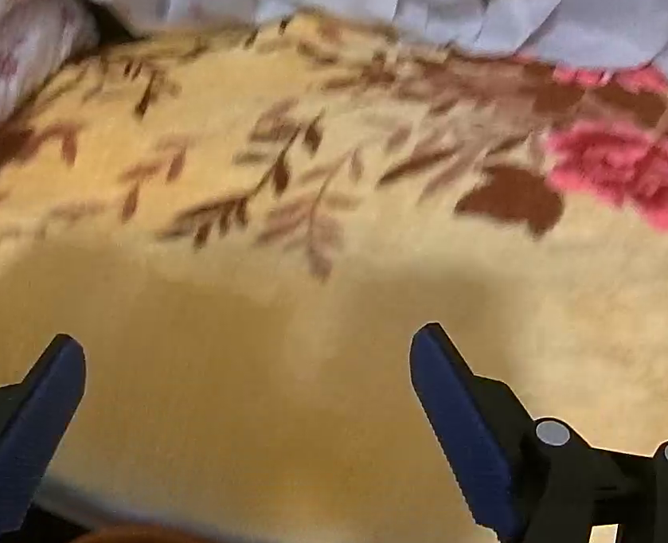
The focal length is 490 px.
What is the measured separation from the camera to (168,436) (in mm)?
232

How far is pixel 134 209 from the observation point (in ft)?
1.29

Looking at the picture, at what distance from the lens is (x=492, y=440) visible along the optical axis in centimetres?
8.5

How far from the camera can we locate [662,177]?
40.6 cm

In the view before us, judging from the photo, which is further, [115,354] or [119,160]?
[119,160]

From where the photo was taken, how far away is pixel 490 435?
0.09 m

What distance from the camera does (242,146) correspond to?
44.8cm

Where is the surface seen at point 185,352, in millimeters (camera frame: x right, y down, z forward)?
(-82, 47, 265)

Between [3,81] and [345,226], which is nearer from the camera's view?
[345,226]

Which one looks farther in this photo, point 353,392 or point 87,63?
point 87,63

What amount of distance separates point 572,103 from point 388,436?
0.46 metres

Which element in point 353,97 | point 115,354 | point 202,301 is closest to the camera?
point 115,354

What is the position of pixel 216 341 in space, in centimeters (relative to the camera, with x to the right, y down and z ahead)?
(-6.6, 4.0, 27.2)

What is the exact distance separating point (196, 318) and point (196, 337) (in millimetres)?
16

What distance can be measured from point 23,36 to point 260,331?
554mm

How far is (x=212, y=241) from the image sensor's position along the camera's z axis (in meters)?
0.36

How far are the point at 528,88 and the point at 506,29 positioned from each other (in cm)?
11.2

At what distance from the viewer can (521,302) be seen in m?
0.30

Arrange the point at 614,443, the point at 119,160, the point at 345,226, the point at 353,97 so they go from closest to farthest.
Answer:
the point at 614,443, the point at 345,226, the point at 119,160, the point at 353,97

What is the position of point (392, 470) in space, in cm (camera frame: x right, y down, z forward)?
(3.0, 9.4, 21.9)

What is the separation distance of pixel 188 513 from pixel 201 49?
24.27 inches

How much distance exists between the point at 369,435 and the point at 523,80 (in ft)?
1.62

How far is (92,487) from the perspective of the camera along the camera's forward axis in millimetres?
241
